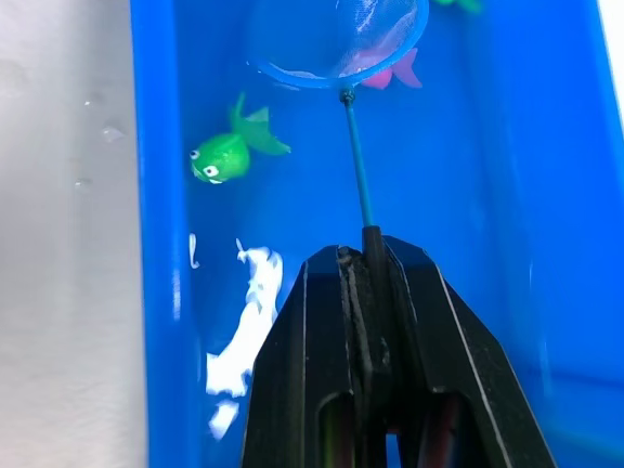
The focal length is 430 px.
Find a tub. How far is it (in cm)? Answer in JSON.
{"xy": [164, 287], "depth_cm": 10.7}
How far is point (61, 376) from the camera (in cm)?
14.3
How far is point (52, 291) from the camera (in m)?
0.147
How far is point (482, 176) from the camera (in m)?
0.206
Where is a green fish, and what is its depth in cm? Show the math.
Position in the image: (230, 155)
Edge pixels: (191, 164), (268, 121)
Span in the image = sqrt((268 - 191)**2 + (164 - 121)**2) = 88 px
Real span ~ 3.4 cm
Distance from the camera = focal length * real span / span in the image = 430 * 3.4 / 88 = 16.6 cm
